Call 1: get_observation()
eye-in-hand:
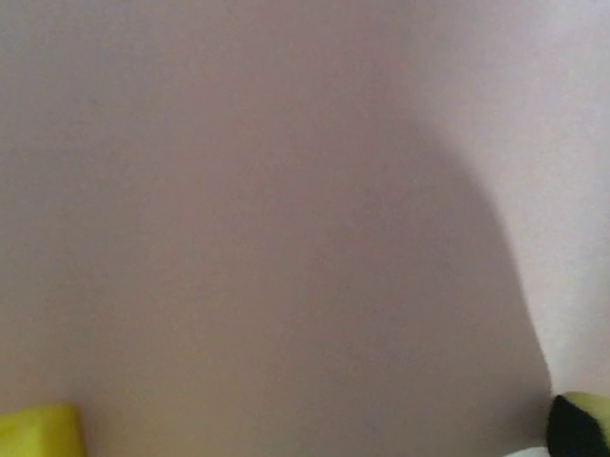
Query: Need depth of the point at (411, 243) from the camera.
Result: 86mm
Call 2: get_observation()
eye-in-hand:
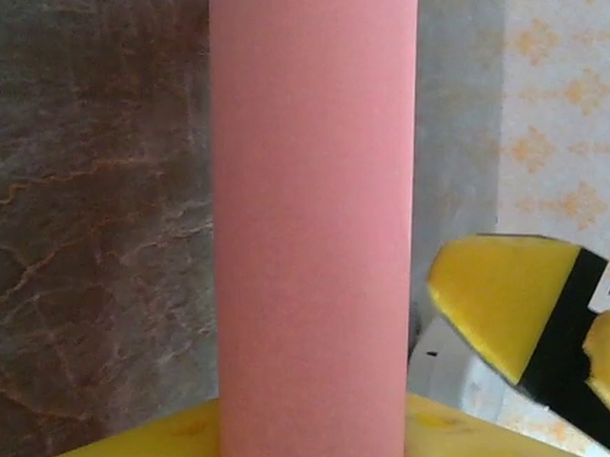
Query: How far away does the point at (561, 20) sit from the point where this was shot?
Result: 696mm
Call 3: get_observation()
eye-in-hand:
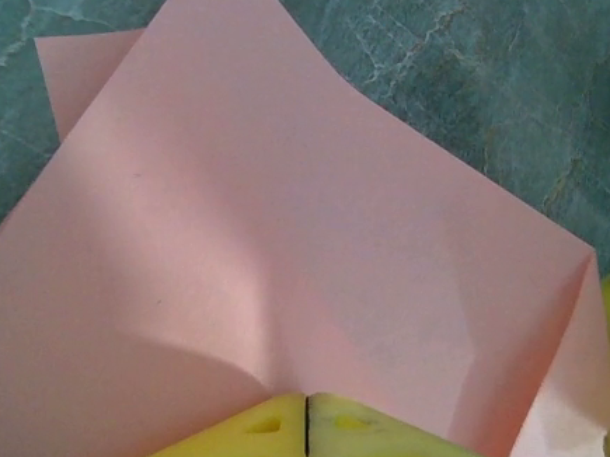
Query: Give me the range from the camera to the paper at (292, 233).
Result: 96mm
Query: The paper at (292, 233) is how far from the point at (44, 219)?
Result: 39mm
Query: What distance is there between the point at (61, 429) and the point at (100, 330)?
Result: 14mm
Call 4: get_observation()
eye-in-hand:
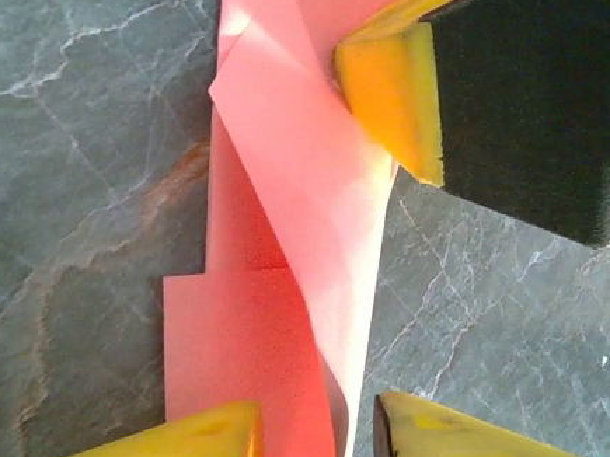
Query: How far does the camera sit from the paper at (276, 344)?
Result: 119mm
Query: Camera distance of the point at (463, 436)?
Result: 74mm
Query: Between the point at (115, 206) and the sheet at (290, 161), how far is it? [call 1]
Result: 28mm
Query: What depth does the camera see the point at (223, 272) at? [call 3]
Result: 88mm
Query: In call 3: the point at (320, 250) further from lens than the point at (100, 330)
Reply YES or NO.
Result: YES
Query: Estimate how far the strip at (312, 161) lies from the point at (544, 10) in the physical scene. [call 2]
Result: 768mm
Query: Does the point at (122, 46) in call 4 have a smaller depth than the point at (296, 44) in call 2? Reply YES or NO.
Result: NO
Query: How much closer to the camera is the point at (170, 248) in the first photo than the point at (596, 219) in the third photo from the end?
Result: 589mm
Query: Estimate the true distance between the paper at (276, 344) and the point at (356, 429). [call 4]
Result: 33mm
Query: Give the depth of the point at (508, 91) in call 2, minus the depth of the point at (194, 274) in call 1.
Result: 637mm
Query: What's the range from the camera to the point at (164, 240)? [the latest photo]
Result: 108mm
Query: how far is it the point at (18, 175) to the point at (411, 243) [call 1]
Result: 60mm
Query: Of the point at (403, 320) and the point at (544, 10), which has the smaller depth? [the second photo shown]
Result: the point at (403, 320)
